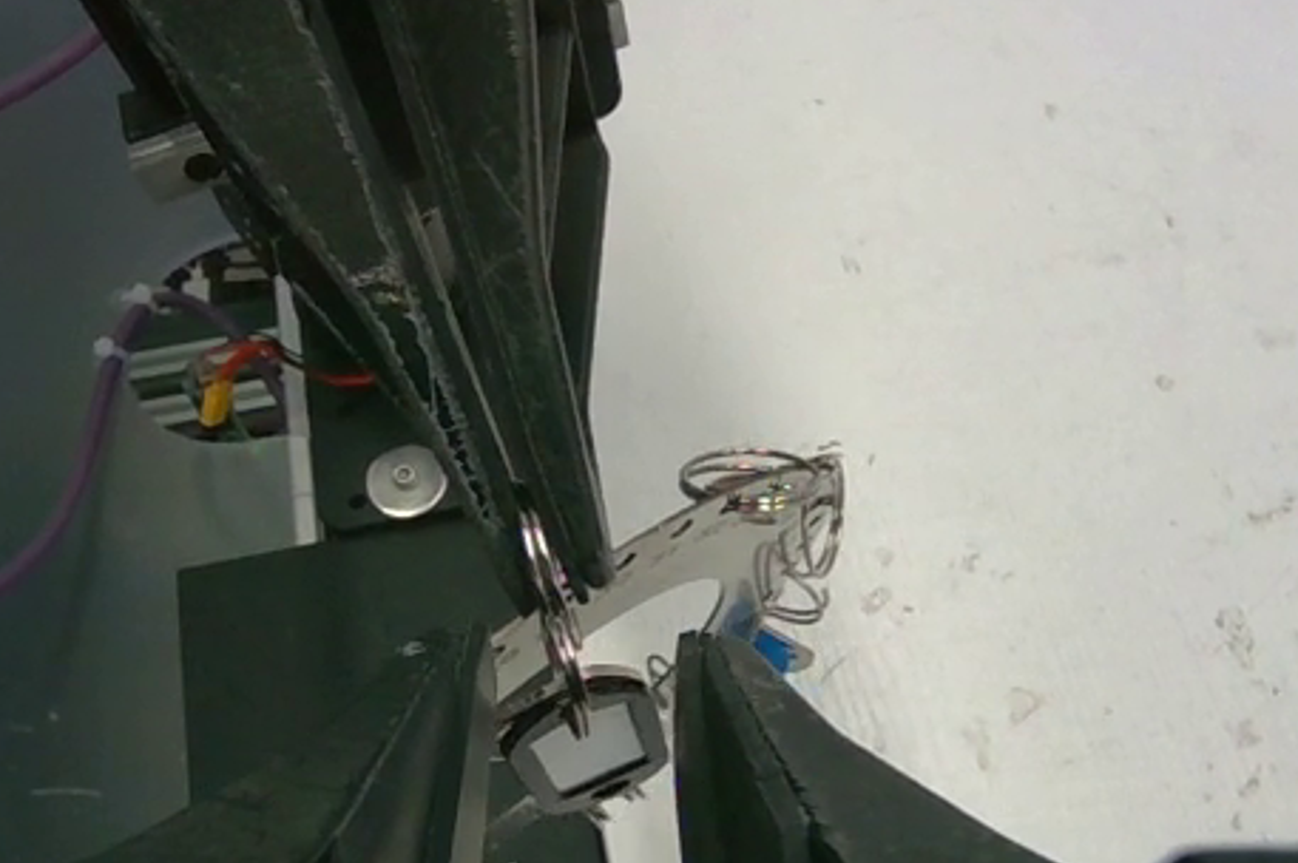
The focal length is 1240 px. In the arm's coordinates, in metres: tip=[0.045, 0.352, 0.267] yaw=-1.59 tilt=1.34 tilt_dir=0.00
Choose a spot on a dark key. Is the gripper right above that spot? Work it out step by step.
Dark key: at (580, 739)
Going straight down, the gripper lands at: (589, 696)
Gap right in the picture ≈ -0.001 m
Gap up in the picture ≈ -0.005 m
Picture right, in the arm's axes = (cos(yaw), sin(yaw)) = (cos(-1.59), sin(-1.59)) = (-0.019, -1.000)
Picture up, in the arm's axes = (-sin(yaw), cos(yaw)) = (1.000, -0.019)
Move = gap right · picture right + gap up · picture up = -0.001 · (-0.019, -1.000) + (-0.005) · (1.000, -0.019) = (-0.005, 0.001) m
Target = tip + move = (0.045, 0.352) + (-0.005, 0.001) = (0.040, 0.353) m
Distance to move = √((-0.005)² + 0.001²) = 0.005 m
Lined up (within 0.02 m)? 0.005 < 0.02, so yes
